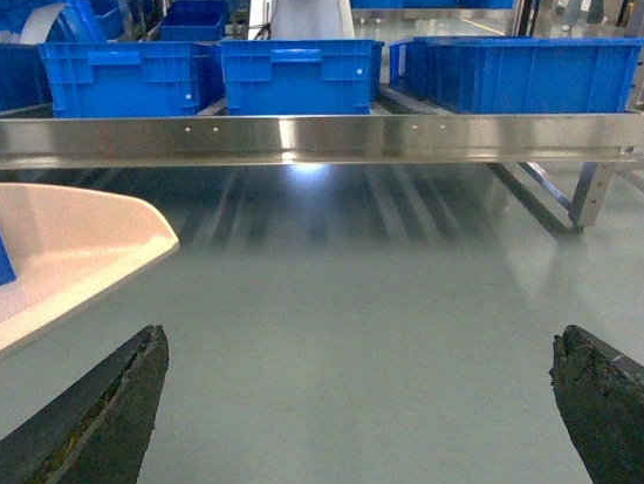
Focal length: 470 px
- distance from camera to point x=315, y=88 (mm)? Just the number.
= 1010
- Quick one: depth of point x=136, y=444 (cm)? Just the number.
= 8.7
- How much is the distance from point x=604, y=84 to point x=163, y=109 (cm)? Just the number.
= 96.2
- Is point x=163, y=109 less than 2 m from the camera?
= yes
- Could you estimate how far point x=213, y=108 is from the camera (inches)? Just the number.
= 43.9
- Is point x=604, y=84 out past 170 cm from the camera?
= no
